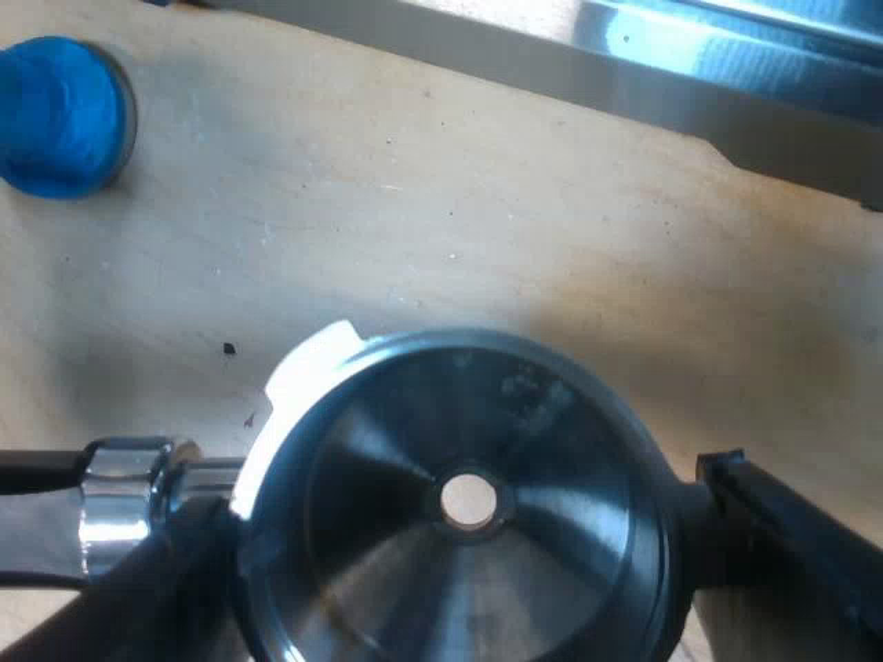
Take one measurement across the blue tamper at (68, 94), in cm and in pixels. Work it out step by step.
Physical span ≈ 4.9 cm
Endpoints: (68, 37), (68, 197)
Span in pixels = 197 − 37 = 160 px
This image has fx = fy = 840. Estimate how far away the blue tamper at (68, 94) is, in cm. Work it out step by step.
Depth = focal length × physical span ÷ span in pixels = 840 × 4.9 ÷ 160 = 25.7 cm
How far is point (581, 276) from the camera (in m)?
0.245
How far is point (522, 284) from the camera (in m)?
0.249
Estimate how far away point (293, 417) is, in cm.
10.7
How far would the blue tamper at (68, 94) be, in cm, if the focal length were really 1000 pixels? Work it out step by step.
Depth = focal length × physical span ÷ span in pixels = 1000 × 4.9 ÷ 160 = 30.6 cm
